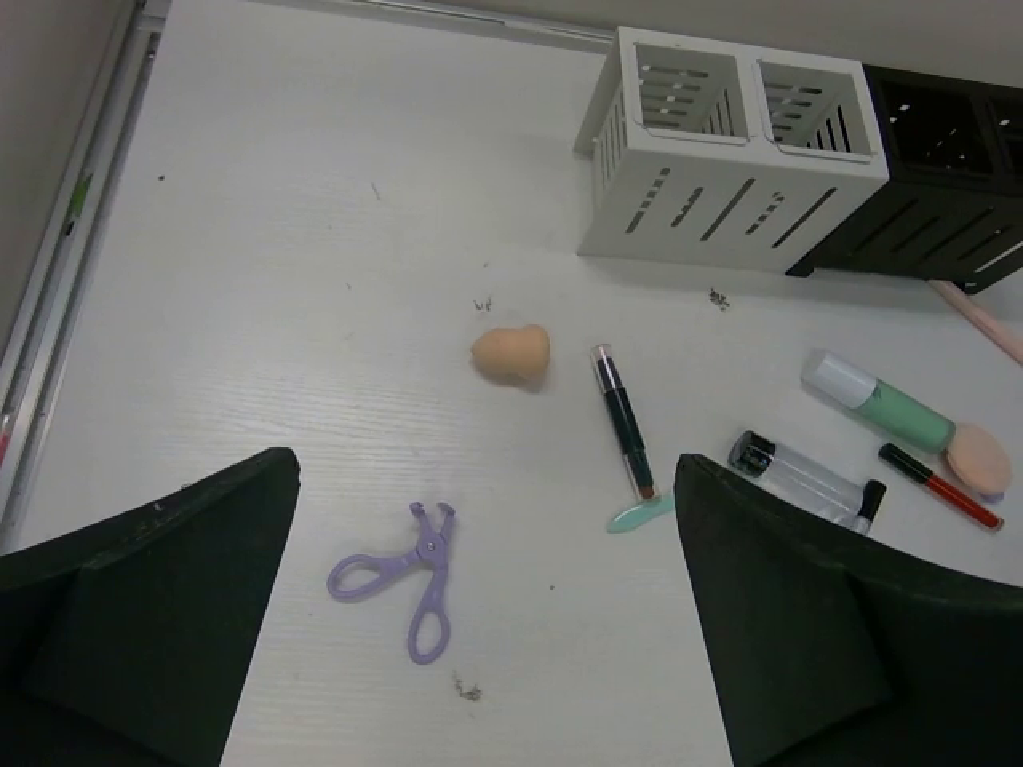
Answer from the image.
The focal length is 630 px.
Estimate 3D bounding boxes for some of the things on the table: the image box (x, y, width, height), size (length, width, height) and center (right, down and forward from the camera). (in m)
white plastic basket: [575, 27, 314, 245]; [0.185, 0.110, 0.130]; [0.153, -0.168, 0.485] m
beige makeup sponge: [472, 324, 78, 58]; [0.052, 0.037, 0.034]; [-0.001, -0.018, 0.453] m
clear plastic bottle: [802, 350, 154, 104]; [0.121, 0.028, 0.029]; [0.282, 0.018, 0.490] m
green tube: [855, 379, 101, 75]; [0.071, 0.027, 0.029]; [0.305, 0.030, 0.490] m
beige makeup sponge: [946, 423, 67, 76]; [0.059, 0.056, 0.016]; [0.372, 0.062, 0.495] m

